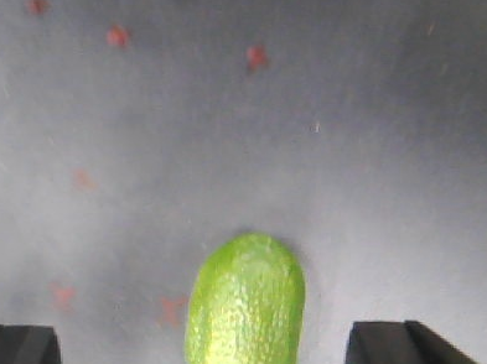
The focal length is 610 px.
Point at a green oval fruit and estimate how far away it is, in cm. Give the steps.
Location: (247, 300)
Endpoints: (188, 323), (299, 337)
Size in the image = sqrt((299 - 188)^2 + (337 - 323)^2) = 112 px
Real size: about 4.7 cm
Depth = focal length * real size / size in the image = 610 * 4.7 / 112 = 25.6 cm
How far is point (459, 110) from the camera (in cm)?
30.2
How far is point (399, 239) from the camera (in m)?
0.296
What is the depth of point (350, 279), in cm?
29.6
